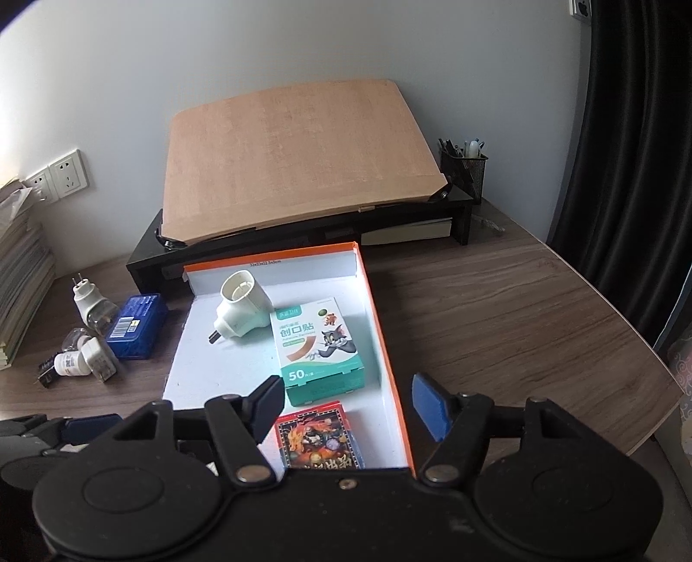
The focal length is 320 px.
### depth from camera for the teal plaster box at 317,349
28.8 cm.

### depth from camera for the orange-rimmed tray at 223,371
31.4 cm.

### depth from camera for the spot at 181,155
40.7 cm.

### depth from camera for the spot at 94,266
54.0 cm.

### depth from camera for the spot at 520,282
39.3 cm.

